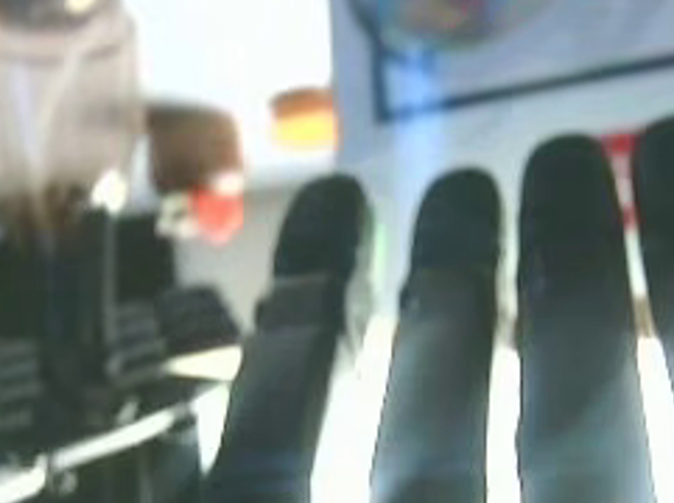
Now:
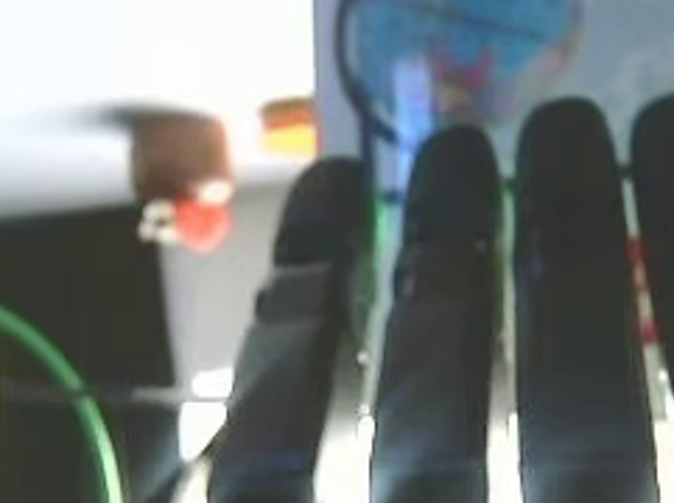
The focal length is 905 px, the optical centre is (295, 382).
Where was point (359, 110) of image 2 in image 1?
[371, 36]
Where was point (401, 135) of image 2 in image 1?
[410, 57]
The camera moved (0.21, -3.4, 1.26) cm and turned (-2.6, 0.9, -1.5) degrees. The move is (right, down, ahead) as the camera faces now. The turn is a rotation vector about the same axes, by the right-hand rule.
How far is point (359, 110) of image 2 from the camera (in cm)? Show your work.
In image 1: (371, 36)
Lens distortion: small
With the camera's turn undone = (371, 36) rotated by (2.6, -0.9, 1.5) degrees = (368, -9)
Shift in y = -9 − 110 = -119 px
Pixels from centre = -9 − 382 = -391 px
Depth = (focal length × move down − pixels from centre × move ahead) / shift = (905 × (-3.4) − (-391) × 1.26) / (-119) = (-3077 − (-492.66)) / (-119) = -2584.34 / (-119) = 21.7 cm
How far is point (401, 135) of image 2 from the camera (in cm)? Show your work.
In image 1: (410, 57)
Lens distortion: small
With the camera's turn undone = (410, 57) rotated by (2.6, -0.9, 1.5) degrees = (407, 14)
Shift in y = 14 − 135 = -121 px
Pixels from centre = 14 − 382 = -368 px
Depth = (focal length × move down − pixels from centre × move ahead) / shift = (905 × (-3.4) − (-368) × 1.26) / (-121) = (-3077 − (-463.68)) / (-121) = -2613.32 / (-121) = 21.6 cm
